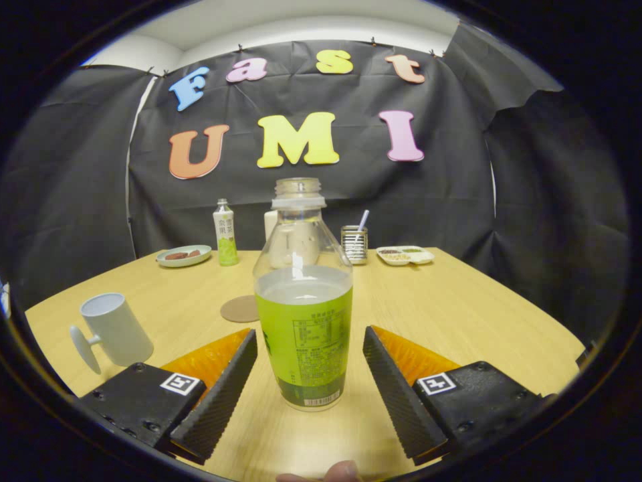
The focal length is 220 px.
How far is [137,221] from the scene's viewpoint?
78.5 centimetres

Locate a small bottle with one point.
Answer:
(225,233)

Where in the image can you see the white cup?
[114, 329]

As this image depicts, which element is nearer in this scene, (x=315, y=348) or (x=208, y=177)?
(x=315, y=348)

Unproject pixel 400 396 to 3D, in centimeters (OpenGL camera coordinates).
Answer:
(3.7, -7.8, -6.5)

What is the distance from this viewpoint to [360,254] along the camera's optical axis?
1.904ft

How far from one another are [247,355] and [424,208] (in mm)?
828

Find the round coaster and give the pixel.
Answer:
(239,308)

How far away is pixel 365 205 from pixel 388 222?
0.117 metres

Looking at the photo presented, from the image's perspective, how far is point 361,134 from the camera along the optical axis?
74.1 cm

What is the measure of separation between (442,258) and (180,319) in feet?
2.240

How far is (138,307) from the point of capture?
0.976 ft

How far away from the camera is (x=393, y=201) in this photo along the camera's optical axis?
30.54 inches

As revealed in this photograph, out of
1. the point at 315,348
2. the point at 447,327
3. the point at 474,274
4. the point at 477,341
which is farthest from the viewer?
the point at 474,274

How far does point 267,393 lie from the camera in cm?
14.8

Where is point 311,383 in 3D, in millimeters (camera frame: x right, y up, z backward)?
(-5, -114, -119)

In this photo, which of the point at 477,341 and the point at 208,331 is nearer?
the point at 477,341

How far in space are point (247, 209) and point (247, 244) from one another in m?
0.157

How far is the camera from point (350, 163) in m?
0.763

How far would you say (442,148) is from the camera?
2.331 feet

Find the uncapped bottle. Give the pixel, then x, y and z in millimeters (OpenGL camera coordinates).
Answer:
(303, 314), at (-9, -46, -110)
